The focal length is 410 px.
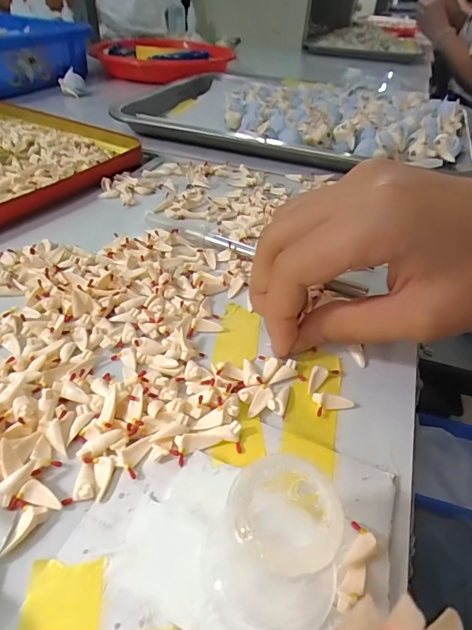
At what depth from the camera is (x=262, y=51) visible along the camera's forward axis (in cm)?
95.5

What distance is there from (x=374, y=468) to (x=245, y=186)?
24.4 centimetres

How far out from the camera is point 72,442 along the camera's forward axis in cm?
14.7

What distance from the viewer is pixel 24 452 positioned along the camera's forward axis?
5.54 inches

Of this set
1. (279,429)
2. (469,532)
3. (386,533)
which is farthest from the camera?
(469,532)

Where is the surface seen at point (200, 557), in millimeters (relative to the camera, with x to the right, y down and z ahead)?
(-10, 69, 116)

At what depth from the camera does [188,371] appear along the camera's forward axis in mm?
170

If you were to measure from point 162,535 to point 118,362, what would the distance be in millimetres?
79

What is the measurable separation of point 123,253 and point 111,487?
5.54 inches

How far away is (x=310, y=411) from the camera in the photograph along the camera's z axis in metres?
0.165

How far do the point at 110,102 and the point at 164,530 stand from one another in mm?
549

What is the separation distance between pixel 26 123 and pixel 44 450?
0.372 metres

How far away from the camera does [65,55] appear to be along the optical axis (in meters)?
0.533

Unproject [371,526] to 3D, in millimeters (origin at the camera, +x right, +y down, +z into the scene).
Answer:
(43, 67, 129)

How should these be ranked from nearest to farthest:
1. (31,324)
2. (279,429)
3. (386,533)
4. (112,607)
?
(112,607) → (386,533) → (279,429) → (31,324)

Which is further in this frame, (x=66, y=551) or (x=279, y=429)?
(x=279, y=429)

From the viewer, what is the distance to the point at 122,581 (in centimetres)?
11.2

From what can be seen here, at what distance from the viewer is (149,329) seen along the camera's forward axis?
0.626 feet

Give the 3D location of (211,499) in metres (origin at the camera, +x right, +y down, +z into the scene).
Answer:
(-0.008, 0.059, 0.130)

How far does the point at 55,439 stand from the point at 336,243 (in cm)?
12.1

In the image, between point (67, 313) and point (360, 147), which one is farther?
point (360, 147)

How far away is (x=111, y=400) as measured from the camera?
15.4cm

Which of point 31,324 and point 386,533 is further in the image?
point 31,324
